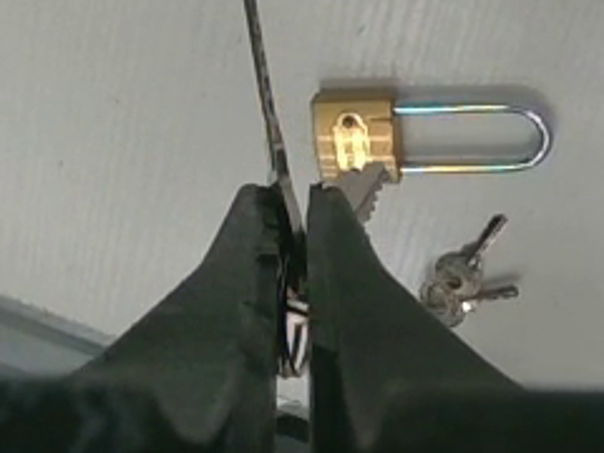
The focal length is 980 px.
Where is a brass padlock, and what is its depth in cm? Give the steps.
Position in the image: (356, 129)
Edges: (315, 135), (552, 135)
Apparent size = 552 - 315 = 237 px
Physical size ≈ 7.3 cm
Depth = focal length · physical size / apparent size = 980 · 7.3 / 237 = 30.2 cm
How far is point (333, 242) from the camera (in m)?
0.12
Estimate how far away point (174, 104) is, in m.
0.33
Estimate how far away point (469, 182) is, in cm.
31.6
